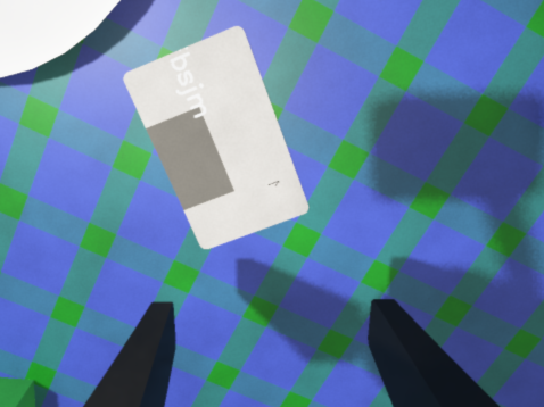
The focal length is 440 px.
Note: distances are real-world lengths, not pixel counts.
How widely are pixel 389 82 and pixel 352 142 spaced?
0.029m

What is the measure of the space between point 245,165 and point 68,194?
8.2 cm

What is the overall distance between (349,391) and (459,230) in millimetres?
102

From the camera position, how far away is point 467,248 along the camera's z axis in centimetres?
21.4

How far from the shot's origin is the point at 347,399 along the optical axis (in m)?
0.238

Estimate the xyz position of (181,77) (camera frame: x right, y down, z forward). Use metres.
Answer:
(-0.038, -0.052, 0.181)

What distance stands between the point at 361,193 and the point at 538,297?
0.106 m

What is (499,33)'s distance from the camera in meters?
0.185

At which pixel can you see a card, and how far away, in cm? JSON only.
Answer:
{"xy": [217, 138], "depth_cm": 19.0}

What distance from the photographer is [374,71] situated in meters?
0.186

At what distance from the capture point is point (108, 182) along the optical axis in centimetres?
19.3

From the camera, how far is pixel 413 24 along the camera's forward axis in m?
0.181

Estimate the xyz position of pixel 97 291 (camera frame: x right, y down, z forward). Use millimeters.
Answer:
(-86, 43, 210)

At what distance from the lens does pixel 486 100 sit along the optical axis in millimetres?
193

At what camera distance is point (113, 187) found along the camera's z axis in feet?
0.637

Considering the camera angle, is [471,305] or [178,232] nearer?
[178,232]
